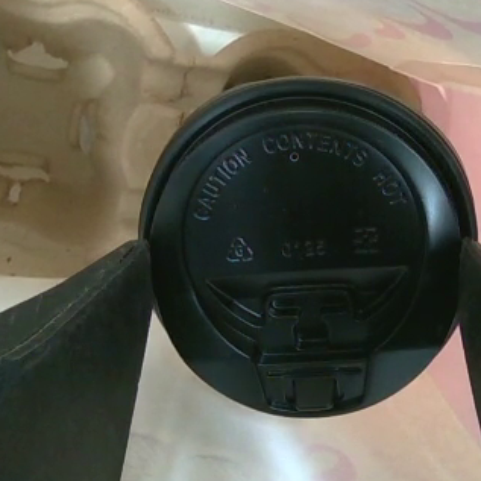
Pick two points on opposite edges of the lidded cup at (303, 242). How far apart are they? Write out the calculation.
True size ≈ 8.3 cm
Opposite edges: (266, 411), (340, 81)
Apparent size = √((340 − 266)² + (411 − 81)²) = 338 px
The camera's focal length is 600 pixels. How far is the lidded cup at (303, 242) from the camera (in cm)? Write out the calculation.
Distance from the camera = focal length × true size ÷ apparent size = 600 × 8.3 ÷ 338 = 14.7 cm
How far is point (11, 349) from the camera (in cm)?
8.0
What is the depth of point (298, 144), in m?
0.143
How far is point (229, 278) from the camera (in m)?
0.145
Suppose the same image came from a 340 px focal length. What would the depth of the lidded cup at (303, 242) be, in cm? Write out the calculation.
Distance from the camera = focal length × true size ÷ apparent size = 340 × 8.3 ÷ 338 = 8.3 cm
